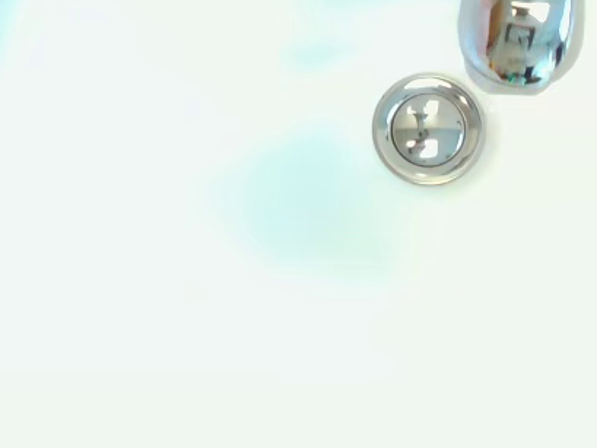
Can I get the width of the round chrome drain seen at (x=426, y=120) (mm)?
58 millimeters
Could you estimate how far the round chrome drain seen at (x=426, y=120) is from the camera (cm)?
47.7 centimeters
